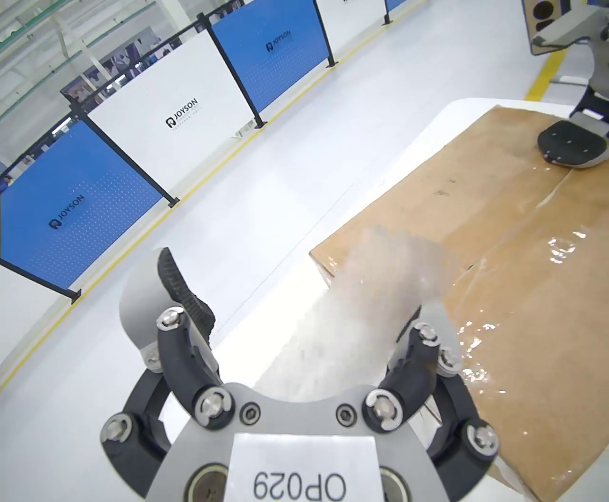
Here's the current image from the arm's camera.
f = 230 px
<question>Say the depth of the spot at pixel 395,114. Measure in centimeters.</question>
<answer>175.0 centimeters</answer>
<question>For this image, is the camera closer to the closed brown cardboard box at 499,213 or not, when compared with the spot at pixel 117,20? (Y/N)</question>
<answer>Y</answer>
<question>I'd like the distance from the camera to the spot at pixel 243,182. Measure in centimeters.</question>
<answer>214.9 centimeters</answer>
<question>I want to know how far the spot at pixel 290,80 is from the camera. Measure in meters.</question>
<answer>2.764 meters</answer>
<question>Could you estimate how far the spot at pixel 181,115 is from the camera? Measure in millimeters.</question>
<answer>2260 millimeters</answer>
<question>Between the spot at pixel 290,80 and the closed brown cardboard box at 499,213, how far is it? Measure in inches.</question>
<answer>132.6 inches</answer>
